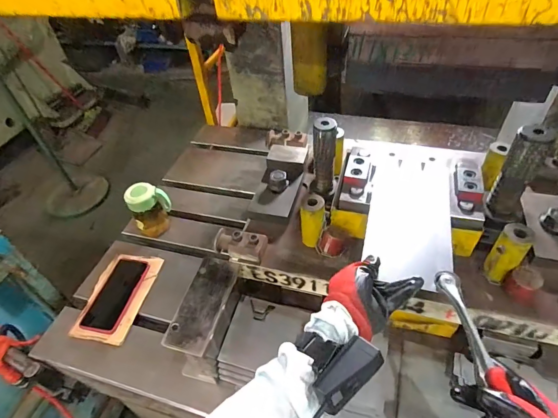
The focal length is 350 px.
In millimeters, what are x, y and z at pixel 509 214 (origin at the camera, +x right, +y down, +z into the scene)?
(392, 10, 601)

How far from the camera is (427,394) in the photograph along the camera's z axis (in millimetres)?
569

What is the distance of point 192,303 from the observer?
0.568 metres

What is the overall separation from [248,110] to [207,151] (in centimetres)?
19.8

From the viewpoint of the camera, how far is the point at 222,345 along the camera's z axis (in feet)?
1.921

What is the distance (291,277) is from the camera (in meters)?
0.612

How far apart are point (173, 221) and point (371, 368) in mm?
671

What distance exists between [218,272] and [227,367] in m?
0.156

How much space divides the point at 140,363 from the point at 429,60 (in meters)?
0.678

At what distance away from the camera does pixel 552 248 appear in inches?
22.22

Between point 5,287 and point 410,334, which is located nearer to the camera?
point 410,334

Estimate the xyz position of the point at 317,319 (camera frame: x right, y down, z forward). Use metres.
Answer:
(0.043, 0.124, 0.397)

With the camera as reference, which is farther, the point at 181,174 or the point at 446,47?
the point at 181,174

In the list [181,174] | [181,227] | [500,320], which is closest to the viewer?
[500,320]

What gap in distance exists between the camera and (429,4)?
165 millimetres

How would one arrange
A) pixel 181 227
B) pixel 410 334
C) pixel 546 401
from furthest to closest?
pixel 181 227 → pixel 410 334 → pixel 546 401

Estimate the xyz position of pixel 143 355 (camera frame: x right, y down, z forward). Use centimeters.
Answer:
(-25.6, 27.8, 66.8)

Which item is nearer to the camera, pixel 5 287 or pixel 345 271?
pixel 345 271

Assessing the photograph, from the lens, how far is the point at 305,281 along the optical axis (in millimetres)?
601

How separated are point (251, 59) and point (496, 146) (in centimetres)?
66.4

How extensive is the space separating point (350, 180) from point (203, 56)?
2.805 ft

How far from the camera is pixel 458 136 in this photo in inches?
53.14

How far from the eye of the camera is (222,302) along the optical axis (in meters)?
0.575
